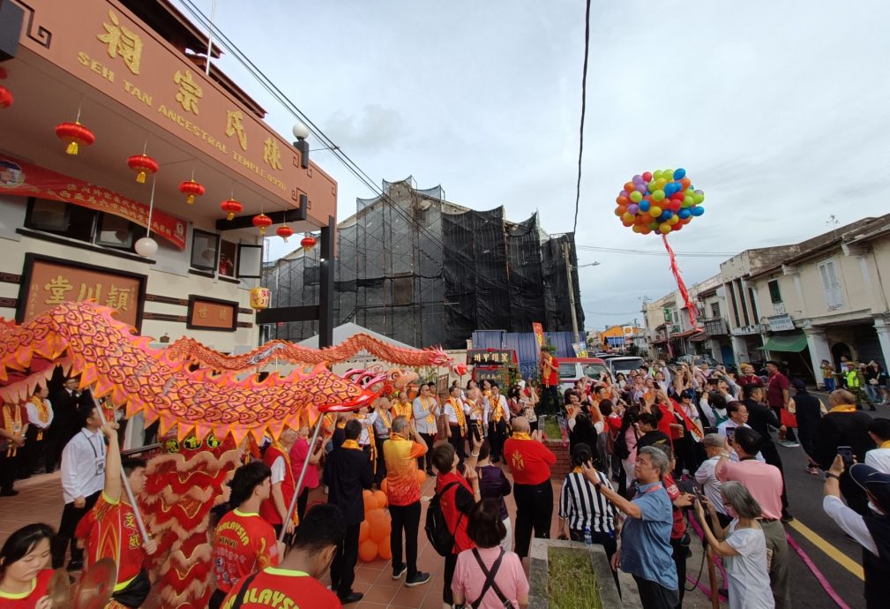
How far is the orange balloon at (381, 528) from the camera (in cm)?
427.3
